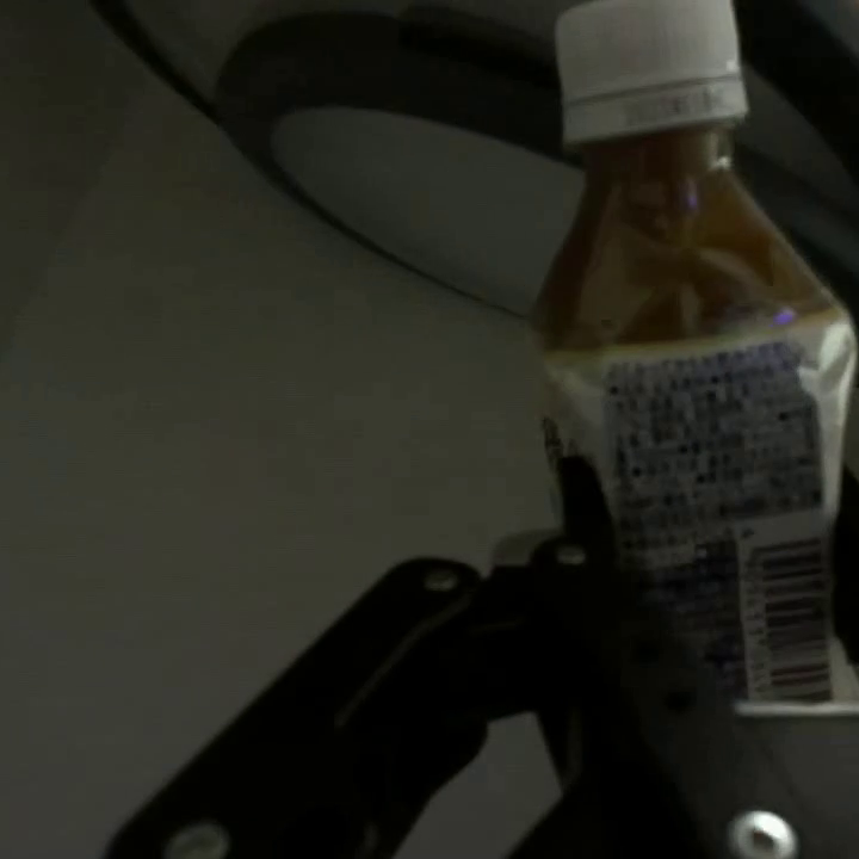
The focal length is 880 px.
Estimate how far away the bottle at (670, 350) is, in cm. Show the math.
True size ≈ 5.0 cm
Endpoints: (541, 350), (857, 350)
Apparent size = 857 - 541 = 316 px
Depth = focal length × true size / apparent size = 880 × 5.0 / 316 = 13.9 cm
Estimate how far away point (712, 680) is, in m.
0.094
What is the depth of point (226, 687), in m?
0.402
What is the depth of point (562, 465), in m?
0.155
